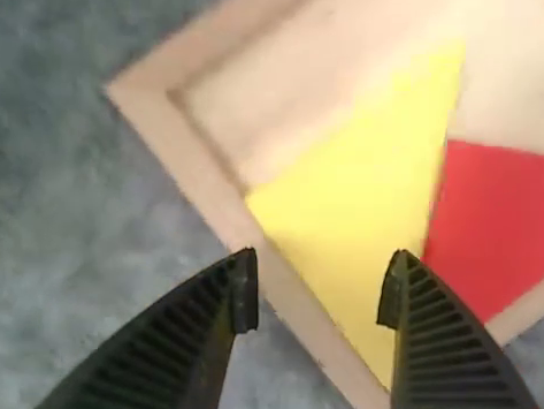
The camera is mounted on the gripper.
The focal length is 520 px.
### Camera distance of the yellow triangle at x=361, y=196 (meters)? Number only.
0.142

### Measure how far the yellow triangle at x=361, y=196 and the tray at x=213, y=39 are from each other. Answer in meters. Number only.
0.057

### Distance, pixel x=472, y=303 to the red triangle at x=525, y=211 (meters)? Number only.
0.031

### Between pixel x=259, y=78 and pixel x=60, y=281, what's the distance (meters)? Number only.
0.075

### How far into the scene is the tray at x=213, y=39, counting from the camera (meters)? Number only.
0.130

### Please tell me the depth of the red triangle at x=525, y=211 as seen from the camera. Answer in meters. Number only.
0.147

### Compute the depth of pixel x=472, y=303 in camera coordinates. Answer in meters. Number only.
0.150

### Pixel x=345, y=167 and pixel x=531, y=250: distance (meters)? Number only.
0.061

